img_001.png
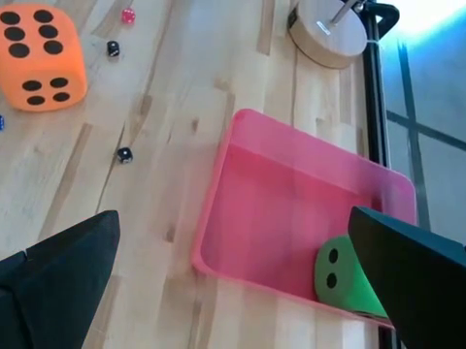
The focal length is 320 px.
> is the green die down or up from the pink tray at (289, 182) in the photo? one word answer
down
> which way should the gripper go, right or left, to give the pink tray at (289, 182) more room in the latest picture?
left
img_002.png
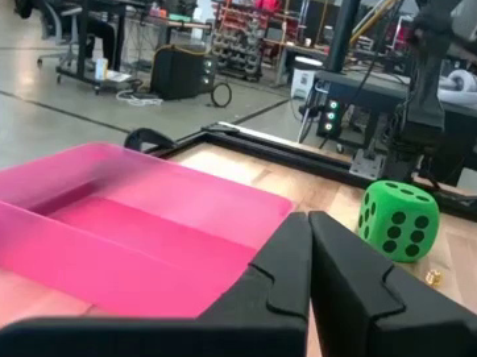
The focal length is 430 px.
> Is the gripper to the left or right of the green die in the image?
left
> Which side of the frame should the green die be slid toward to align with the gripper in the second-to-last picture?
left
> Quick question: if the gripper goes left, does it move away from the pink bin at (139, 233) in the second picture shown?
no
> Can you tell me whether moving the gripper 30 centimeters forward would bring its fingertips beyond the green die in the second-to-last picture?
yes
